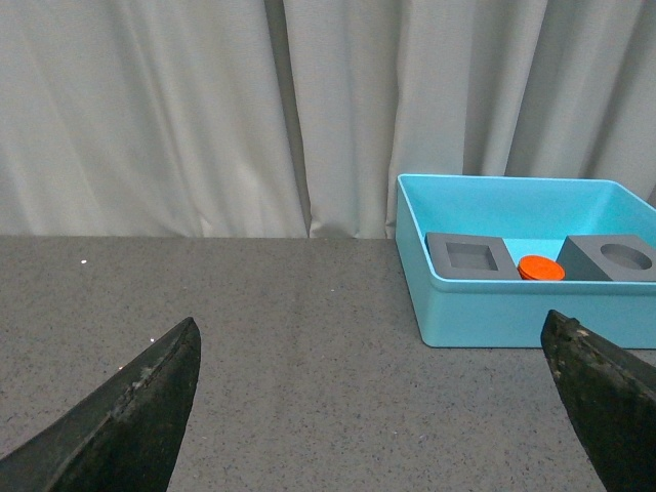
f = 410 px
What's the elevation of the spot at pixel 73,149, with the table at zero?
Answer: Approx. 13.7cm.
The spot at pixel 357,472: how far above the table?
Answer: Approx. 0.0cm.
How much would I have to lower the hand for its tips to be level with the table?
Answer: Approx. 26.2cm.
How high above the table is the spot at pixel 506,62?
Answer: Approx. 25.5cm.
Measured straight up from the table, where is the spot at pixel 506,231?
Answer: Approx. 1.8cm.
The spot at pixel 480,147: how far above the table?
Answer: Approx. 14.2cm.
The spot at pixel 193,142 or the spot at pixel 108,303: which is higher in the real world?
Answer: The spot at pixel 193,142.
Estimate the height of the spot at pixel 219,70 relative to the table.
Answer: Approx. 23.8cm.
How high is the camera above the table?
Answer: Approx. 33.3cm.
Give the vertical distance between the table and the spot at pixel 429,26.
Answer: Approx. 29.2cm.
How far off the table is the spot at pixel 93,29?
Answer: Approx. 27.9cm.
